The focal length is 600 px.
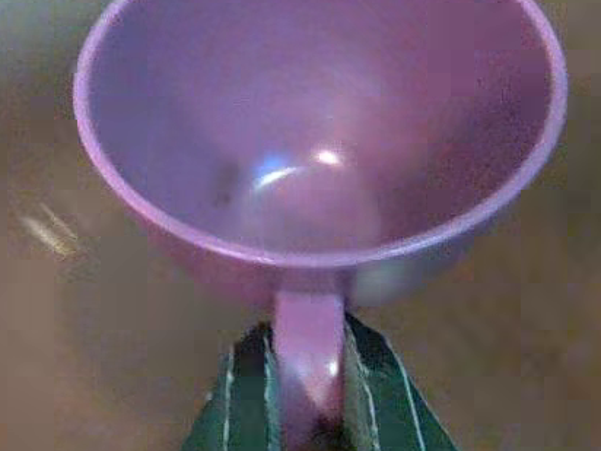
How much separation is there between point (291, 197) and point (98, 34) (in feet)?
0.226

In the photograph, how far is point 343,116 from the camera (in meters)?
0.166

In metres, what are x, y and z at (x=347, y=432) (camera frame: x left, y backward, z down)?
(-0.007, -0.085, 0.030)

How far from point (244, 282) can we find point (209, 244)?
11 mm

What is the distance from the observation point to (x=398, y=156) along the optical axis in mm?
161

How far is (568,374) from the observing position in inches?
8.17

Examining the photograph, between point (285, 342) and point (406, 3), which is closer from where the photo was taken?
point (285, 342)

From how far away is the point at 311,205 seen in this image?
16.6 cm

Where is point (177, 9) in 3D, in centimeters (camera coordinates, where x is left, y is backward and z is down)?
(2.9, -13.8, -5.0)

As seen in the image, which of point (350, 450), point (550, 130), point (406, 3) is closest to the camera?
point (350, 450)

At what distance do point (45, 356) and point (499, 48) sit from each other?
0.168m

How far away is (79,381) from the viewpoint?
192 millimetres

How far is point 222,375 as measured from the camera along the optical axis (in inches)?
3.39

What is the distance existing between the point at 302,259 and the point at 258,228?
0.076 metres

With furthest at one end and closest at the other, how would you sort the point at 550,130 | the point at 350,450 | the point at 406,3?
1. the point at 406,3
2. the point at 550,130
3. the point at 350,450

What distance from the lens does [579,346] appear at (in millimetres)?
213

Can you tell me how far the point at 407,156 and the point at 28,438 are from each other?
5.70 inches

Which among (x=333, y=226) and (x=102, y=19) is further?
(x=333, y=226)

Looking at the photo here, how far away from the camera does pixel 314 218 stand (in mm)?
163

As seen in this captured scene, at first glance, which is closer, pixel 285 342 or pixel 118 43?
pixel 285 342

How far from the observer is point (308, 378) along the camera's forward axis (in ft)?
0.300

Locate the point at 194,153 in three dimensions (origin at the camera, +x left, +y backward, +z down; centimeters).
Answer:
(2.8, -15.4, -1.8)
